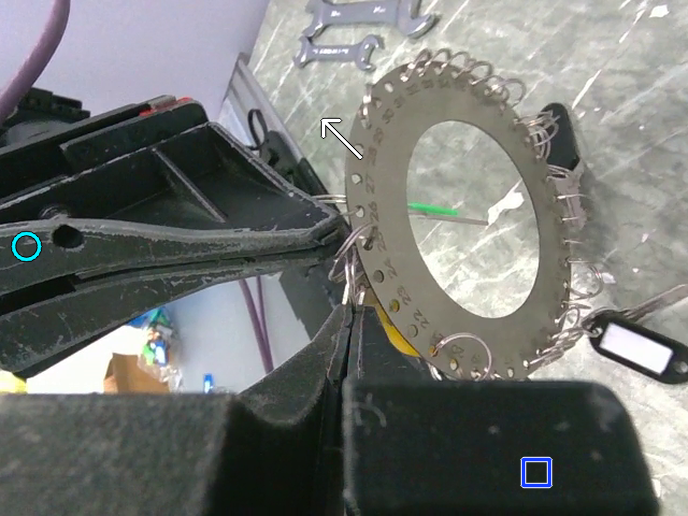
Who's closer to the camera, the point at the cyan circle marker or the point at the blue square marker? the point at the blue square marker
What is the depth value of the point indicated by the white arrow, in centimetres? 50.3 cm
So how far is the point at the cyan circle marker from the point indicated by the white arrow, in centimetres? 39.4 cm
